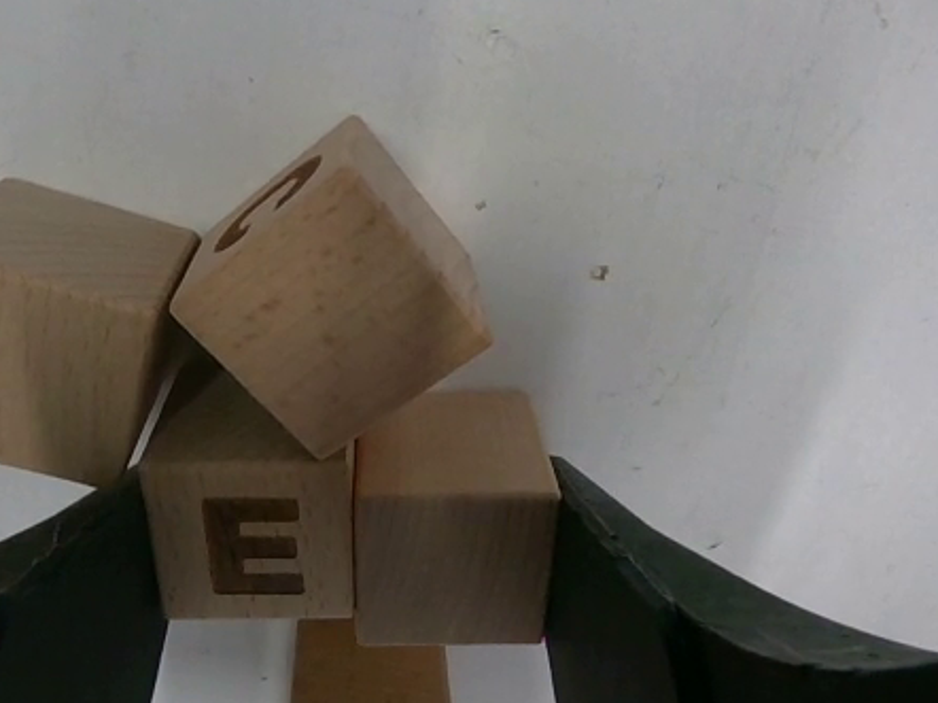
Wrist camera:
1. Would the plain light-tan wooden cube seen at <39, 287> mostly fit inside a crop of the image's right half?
No.
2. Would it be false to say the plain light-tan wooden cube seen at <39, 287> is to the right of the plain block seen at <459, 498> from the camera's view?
Yes.
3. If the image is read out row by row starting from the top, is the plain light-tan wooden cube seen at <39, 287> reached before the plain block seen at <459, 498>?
Yes.
